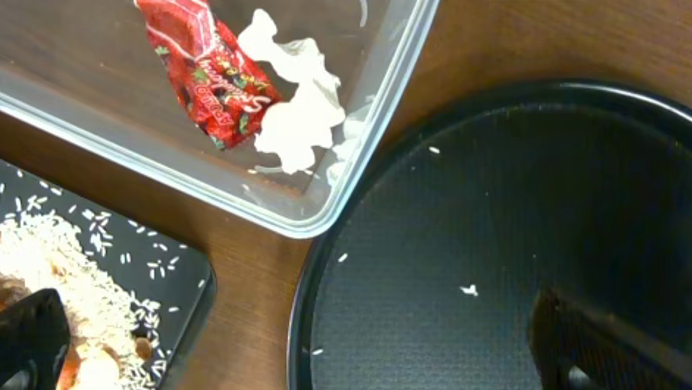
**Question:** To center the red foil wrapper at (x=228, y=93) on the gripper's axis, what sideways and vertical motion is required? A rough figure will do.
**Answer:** left 0.05 metres, then down 0.04 metres

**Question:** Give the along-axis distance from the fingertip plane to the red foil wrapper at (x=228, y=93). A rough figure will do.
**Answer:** about 0.22 metres

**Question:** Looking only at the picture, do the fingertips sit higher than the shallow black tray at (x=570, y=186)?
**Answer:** no

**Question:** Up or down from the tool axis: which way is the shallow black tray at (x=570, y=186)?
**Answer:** down

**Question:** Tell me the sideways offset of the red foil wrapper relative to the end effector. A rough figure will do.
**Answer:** left 0.05 metres

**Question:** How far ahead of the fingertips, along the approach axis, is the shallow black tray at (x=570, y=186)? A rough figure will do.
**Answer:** about 0.21 metres

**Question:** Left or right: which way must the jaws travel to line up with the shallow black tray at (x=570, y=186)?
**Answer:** right

